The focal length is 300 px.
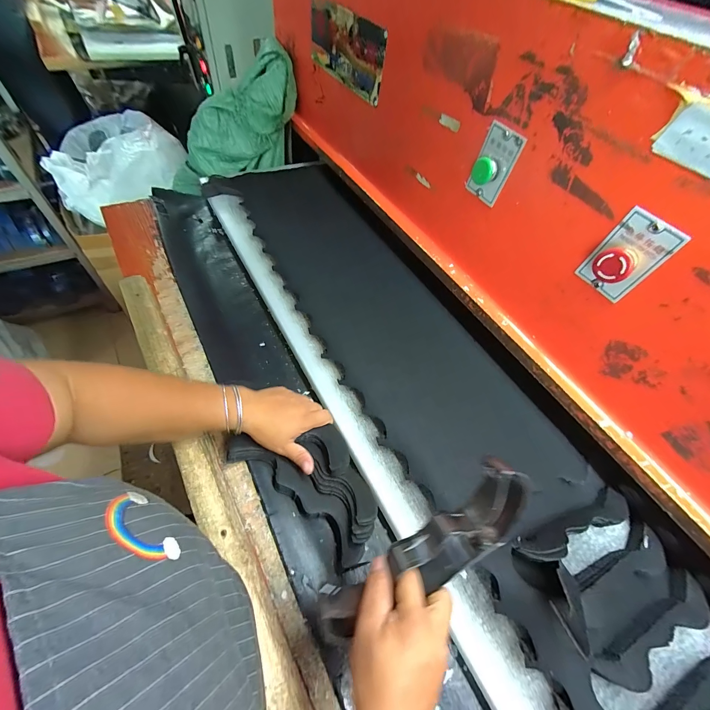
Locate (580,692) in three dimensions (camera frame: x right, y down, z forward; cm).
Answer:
(23.7, 35.4, 31.7)

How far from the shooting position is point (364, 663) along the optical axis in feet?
0.788

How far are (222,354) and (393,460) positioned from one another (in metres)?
0.340

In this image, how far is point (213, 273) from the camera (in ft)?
2.084

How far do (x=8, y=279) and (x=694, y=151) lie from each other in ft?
6.643

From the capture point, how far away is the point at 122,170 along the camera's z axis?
1091mm

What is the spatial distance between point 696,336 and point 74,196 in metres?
1.595

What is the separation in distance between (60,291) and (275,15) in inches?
55.49

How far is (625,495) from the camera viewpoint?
1.404ft

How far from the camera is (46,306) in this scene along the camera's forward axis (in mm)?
1336

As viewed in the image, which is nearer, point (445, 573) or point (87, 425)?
point (445, 573)

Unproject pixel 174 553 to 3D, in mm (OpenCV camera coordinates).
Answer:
(-131, 144, 219)

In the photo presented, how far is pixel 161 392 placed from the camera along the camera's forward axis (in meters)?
0.356

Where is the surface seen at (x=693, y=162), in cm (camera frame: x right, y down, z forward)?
(30.5, -17.3, 27.2)

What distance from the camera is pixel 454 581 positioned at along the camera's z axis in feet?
1.234

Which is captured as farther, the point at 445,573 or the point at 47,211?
the point at 47,211

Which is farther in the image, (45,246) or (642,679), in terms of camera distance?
(45,246)

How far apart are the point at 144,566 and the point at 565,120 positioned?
0.570 metres

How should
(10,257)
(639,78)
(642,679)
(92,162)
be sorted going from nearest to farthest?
(639,78) → (642,679) → (92,162) → (10,257)

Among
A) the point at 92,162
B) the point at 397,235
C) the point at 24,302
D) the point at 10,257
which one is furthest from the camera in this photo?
the point at 24,302

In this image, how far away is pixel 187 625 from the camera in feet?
0.624

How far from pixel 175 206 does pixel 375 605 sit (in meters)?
0.822

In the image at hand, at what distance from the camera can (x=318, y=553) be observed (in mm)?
392
